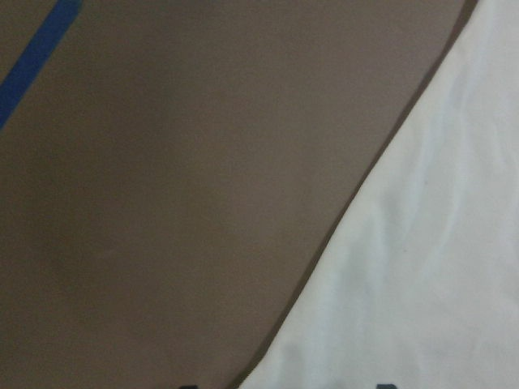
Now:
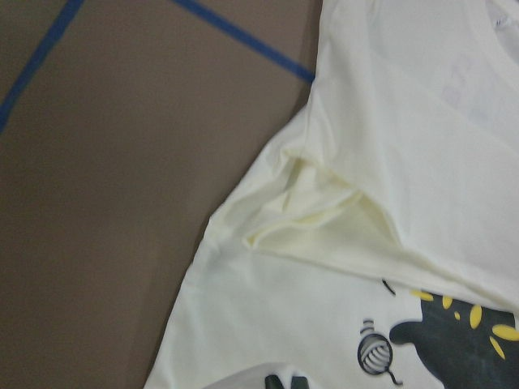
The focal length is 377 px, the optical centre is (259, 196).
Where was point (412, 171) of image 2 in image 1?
out of view
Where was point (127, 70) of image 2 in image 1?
out of view
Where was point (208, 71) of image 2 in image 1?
out of view
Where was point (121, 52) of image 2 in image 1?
out of view
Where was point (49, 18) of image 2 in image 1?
out of view
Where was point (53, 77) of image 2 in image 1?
out of view
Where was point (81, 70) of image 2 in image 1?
out of view
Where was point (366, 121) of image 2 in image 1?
out of view
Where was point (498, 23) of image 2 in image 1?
out of view
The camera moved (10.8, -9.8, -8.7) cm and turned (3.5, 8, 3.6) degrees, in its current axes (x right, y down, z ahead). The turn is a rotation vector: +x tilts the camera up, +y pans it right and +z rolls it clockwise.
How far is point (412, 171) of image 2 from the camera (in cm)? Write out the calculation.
In image 1: out of view, so can't triangulate
Depth by eye ≈ 32.5 cm
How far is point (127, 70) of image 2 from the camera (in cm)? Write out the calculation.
In image 1: out of view, so can't triangulate
Depth by eye ≈ 28.3 cm
